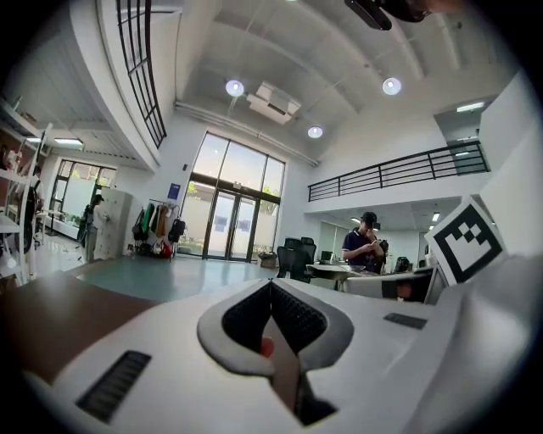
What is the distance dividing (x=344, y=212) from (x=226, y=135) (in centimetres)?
556.4

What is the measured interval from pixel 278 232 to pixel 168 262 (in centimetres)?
389.0

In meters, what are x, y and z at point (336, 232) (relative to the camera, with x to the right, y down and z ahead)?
(3.737, 0.820, 6.821)

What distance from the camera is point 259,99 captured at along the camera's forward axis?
3231 millimetres

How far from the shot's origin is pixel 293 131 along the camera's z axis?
207.45 inches

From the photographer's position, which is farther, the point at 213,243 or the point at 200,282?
the point at 213,243

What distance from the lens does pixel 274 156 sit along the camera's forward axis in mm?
5391

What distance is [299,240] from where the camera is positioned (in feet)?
6.356

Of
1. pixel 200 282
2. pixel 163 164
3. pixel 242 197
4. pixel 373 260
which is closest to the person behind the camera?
pixel 373 260

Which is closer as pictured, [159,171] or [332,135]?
[159,171]

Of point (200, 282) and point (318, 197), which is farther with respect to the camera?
point (318, 197)

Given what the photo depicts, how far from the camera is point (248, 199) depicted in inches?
190.87

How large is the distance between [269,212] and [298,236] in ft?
5.509

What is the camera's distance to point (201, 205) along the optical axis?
3.964 metres

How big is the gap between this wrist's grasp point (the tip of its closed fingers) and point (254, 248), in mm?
4928

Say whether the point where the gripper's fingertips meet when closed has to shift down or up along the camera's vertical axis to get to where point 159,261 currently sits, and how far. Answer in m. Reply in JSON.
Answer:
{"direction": "down", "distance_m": 1.057}

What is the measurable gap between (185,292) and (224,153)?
4.535m

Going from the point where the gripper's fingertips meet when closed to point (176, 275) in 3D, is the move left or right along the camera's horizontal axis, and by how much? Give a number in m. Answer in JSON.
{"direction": "left", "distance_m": 2.001}

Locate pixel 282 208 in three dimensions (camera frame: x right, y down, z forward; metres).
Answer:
(0.475, -0.422, 5.273)

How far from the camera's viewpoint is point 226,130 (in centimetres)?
417.0

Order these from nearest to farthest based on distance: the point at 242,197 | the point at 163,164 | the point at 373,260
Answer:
the point at 373,260
the point at 163,164
the point at 242,197

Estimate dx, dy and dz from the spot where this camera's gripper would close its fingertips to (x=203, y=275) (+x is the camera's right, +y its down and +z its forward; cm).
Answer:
(-154.7, 126.8, 249.5)

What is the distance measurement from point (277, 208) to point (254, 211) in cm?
103.4

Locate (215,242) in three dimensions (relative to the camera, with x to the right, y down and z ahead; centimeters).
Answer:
(-187.1, 84.4, 417.3)

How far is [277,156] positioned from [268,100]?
248.5 cm

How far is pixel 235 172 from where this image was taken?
459.4 centimetres

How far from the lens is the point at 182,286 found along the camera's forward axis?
75.37 inches
